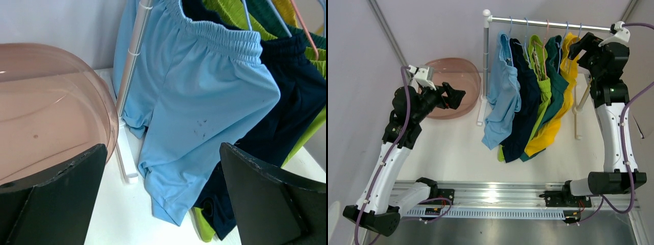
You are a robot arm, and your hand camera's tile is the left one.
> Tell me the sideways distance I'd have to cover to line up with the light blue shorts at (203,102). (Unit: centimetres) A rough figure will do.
Right 8 centimetres
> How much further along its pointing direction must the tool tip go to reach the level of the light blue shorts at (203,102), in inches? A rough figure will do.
8 inches
